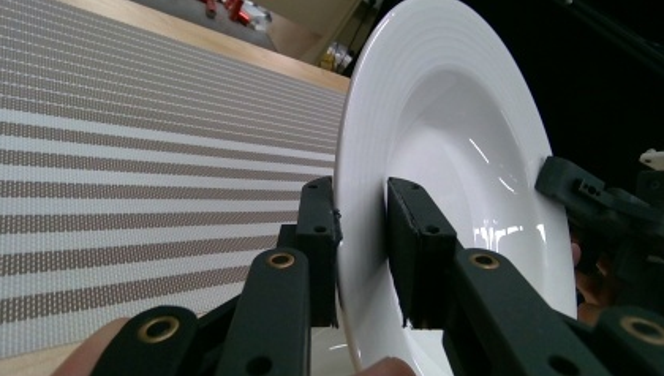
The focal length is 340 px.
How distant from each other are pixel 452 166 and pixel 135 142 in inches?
8.60

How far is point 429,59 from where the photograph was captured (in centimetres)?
13.9

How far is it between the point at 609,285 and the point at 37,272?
344 millimetres

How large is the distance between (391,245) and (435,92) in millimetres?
94

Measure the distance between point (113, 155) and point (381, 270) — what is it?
8.47 inches

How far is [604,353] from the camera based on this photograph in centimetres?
5.6

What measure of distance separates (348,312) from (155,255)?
163 millimetres

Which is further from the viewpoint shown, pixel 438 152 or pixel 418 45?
pixel 438 152

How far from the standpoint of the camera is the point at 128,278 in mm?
186

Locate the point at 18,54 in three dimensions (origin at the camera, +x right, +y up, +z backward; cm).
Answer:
(-21.9, 9.3, -23.7)

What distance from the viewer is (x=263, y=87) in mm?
414

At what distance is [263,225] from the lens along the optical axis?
272 mm

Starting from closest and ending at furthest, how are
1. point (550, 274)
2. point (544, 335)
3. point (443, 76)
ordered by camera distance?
point (544, 335) < point (443, 76) < point (550, 274)

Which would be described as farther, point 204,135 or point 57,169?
point 204,135

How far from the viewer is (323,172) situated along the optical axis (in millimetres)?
372

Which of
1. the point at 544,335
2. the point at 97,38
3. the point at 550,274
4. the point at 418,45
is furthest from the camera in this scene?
the point at 97,38

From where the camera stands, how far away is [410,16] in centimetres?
12.3

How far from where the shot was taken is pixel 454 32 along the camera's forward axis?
0.16m

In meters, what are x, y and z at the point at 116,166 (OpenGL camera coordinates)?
(-0.143, 0.014, -0.226)

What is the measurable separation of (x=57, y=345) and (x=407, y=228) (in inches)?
6.62

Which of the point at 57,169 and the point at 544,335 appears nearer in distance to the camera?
the point at 544,335

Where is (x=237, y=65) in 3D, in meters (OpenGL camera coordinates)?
(-0.114, 0.148, -0.414)

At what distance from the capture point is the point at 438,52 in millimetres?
146
